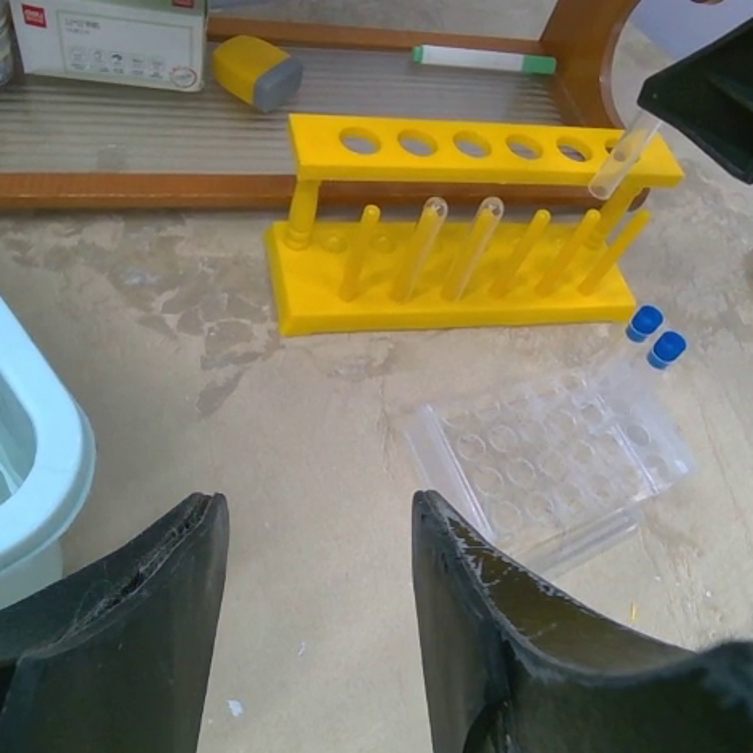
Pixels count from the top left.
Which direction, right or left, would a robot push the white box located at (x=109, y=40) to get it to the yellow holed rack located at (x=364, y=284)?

Right.

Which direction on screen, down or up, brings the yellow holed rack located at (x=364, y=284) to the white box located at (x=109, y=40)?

Up.

